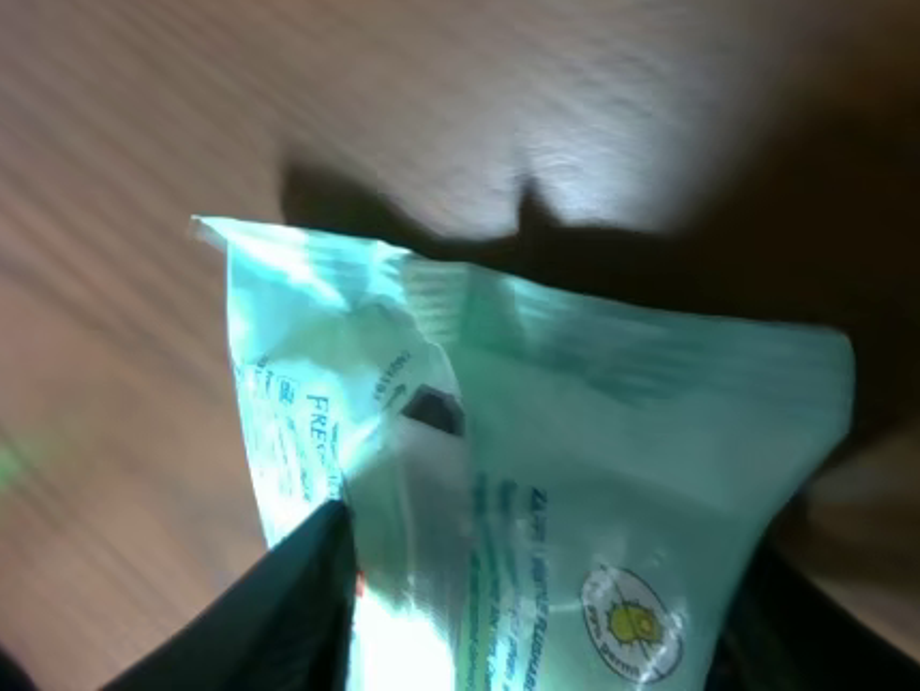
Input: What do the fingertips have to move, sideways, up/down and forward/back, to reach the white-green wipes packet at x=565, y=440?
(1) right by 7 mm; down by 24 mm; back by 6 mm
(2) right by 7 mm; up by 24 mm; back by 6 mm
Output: (2)
